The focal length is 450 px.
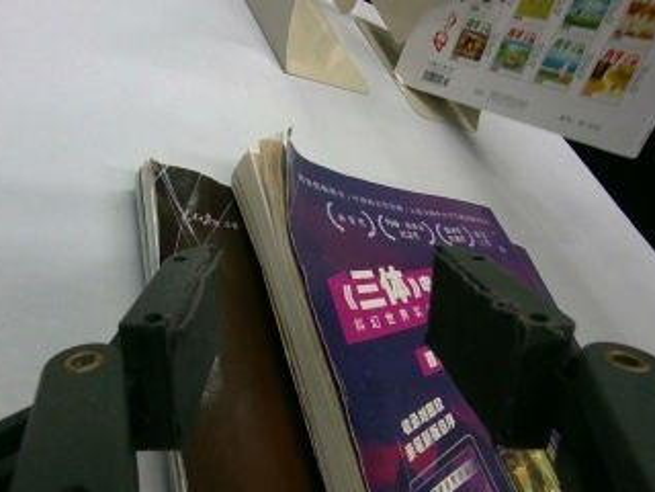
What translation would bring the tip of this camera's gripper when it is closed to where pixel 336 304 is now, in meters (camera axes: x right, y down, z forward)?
(0.003, 0.012, 0.038)

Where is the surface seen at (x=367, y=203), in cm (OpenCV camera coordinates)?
(1.8, -1.9, 20.7)

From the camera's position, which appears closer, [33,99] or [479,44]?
[33,99]

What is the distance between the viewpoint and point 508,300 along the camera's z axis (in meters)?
0.081

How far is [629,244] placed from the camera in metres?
0.503

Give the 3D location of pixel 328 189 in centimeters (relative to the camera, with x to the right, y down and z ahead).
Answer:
(0.0, -2.4, 19.0)

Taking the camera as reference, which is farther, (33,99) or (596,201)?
(596,201)

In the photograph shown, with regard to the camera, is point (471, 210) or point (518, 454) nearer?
point (518, 454)

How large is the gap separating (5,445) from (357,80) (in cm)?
32.8

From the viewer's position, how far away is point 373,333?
15.9 cm

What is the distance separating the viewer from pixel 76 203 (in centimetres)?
14.5

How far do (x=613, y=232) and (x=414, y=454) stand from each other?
453mm

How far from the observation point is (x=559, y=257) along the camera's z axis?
368mm

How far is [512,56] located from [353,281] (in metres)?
0.292

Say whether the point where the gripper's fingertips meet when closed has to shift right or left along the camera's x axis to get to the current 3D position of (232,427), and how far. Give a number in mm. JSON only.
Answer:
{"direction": "left", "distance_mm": 27}

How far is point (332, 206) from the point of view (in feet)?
0.608

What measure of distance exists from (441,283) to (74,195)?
124 mm

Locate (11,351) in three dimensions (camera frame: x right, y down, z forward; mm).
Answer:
(-84, 28, 110)

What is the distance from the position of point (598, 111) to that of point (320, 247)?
0.276 meters

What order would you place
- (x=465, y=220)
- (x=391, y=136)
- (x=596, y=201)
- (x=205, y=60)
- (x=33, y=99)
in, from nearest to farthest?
(x=33, y=99) < (x=205, y=60) < (x=465, y=220) < (x=391, y=136) < (x=596, y=201)

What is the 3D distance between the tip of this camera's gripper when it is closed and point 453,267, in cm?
3.2

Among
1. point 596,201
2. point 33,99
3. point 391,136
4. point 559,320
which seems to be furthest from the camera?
point 596,201

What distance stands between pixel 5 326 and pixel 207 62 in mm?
180

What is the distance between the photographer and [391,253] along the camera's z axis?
0.645 feet

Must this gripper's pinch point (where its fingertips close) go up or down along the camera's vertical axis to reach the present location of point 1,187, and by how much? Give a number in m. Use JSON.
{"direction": "up", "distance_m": 0.026}

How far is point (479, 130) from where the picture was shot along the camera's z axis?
440 mm

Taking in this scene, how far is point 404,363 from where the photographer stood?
0.162m
